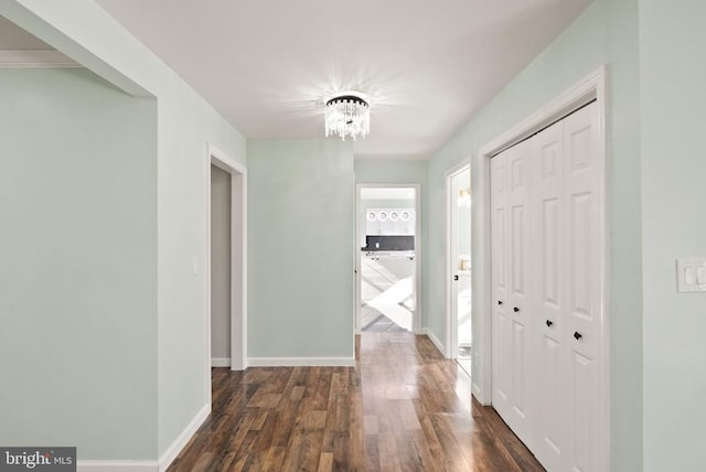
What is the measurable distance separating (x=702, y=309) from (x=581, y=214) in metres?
0.62

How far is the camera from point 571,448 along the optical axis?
2.08 meters

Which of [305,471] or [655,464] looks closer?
[655,464]

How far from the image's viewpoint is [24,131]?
2.35 metres

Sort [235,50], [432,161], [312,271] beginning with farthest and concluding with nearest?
1. [432,161]
2. [312,271]
3. [235,50]

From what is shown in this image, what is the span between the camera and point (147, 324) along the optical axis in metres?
2.33

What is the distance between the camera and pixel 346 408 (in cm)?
327

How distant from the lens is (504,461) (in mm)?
2465

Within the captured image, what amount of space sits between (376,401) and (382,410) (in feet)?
0.58

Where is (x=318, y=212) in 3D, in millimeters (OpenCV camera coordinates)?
(-383, -262, 4402)

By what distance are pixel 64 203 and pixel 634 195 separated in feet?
9.51

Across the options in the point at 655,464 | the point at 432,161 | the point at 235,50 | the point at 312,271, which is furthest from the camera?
the point at 432,161

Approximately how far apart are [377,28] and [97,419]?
269cm

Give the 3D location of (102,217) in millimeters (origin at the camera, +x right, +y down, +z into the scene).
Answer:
(-1471, -107, 2340)

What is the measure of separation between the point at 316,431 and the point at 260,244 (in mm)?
2144

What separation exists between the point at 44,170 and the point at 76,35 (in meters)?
1.01

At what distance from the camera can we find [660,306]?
1.52 metres

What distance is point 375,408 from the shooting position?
10.7 ft

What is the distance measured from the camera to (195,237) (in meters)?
2.95

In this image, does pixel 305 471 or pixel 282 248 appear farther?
pixel 282 248

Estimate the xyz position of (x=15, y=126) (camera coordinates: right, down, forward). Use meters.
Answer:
(-1.99, -0.65, 2.35)

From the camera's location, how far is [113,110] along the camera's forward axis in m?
2.34

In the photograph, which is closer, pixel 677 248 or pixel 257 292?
pixel 677 248
